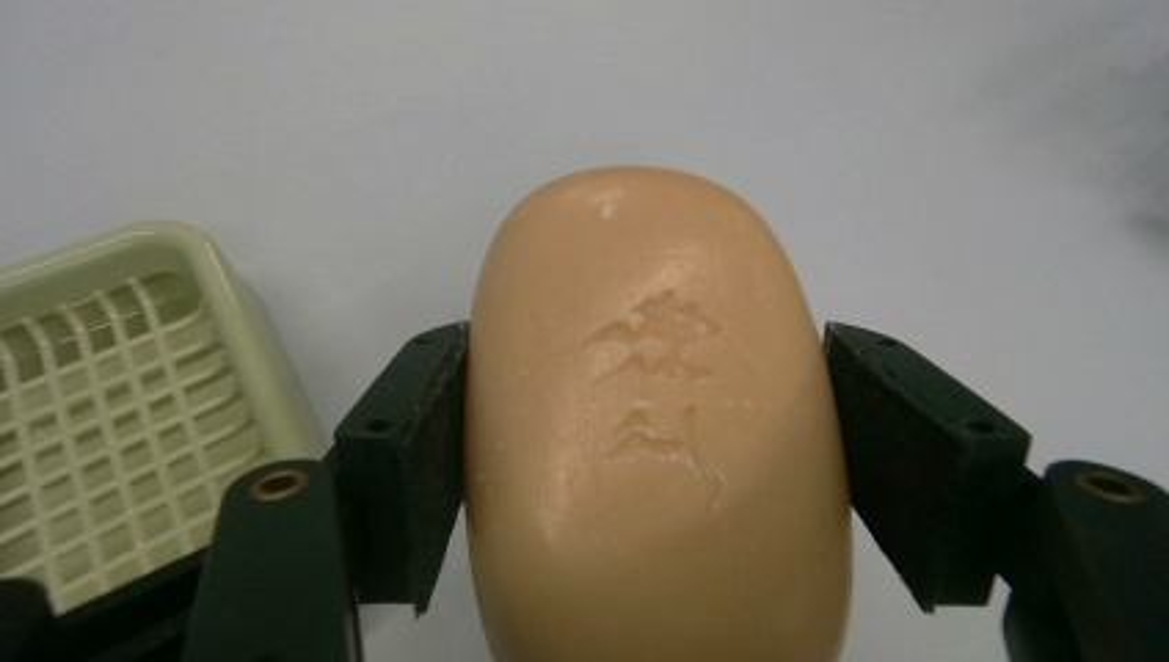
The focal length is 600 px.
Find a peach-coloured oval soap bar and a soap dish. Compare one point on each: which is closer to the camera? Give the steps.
Peach-coloured oval soap bar: pixel (660, 492), depth ≈ 7.4 cm
Soap dish: pixel (153, 404), depth ≈ 15.7 cm
Depths: 7.4 < 15.7
Answer: peach-coloured oval soap bar
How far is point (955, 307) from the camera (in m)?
0.211
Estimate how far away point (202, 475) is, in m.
0.148
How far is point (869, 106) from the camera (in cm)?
26.6
